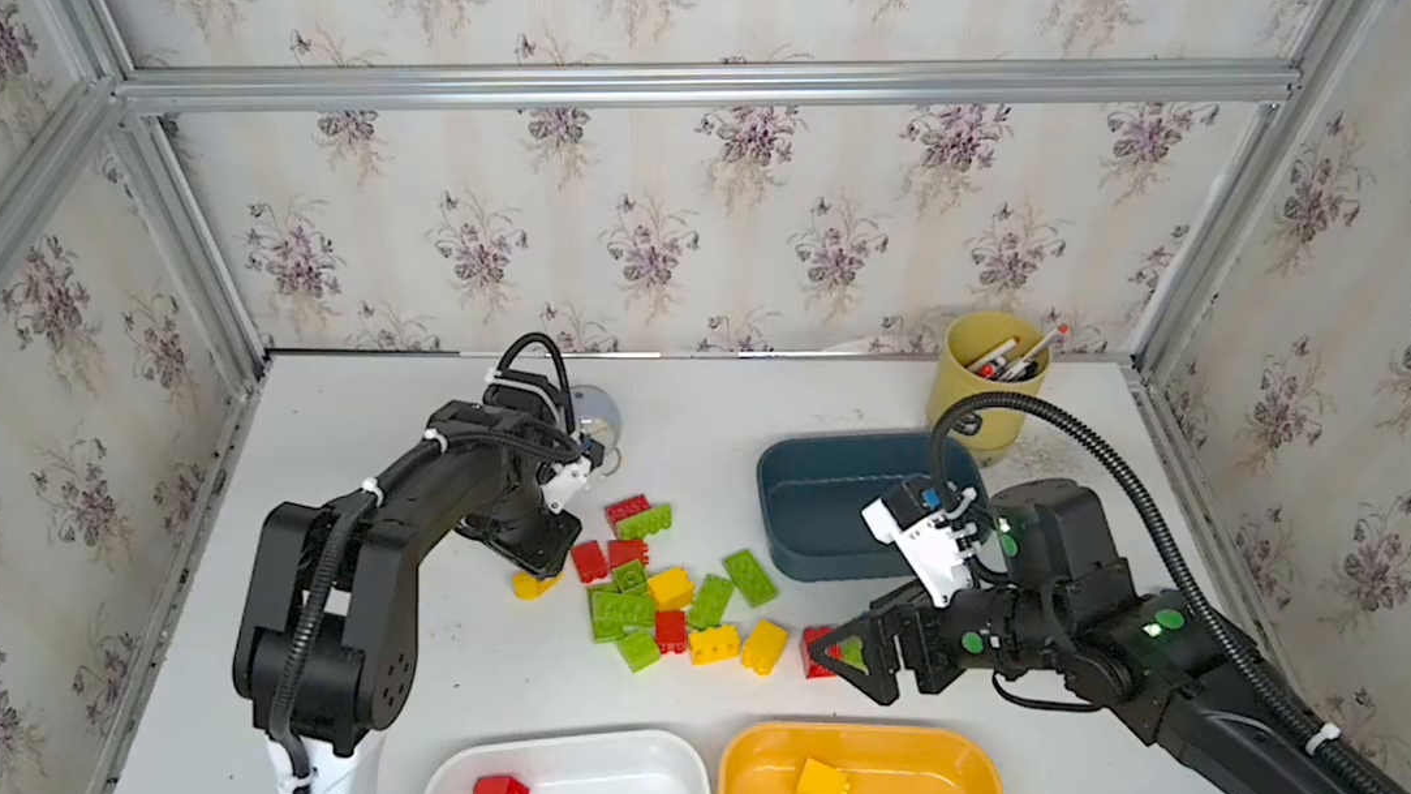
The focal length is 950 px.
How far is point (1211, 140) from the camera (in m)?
1.066
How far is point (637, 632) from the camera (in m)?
0.972
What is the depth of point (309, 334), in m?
1.246
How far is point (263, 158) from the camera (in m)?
1.100
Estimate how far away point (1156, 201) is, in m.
1.126
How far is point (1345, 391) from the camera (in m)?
0.969
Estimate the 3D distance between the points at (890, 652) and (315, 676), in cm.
37.9
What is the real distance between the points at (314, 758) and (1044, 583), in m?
0.471
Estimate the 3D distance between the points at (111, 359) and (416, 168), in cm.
38.9
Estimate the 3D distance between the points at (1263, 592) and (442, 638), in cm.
91.1
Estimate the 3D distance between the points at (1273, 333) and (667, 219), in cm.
70.0
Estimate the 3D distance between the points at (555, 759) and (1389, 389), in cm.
85.9
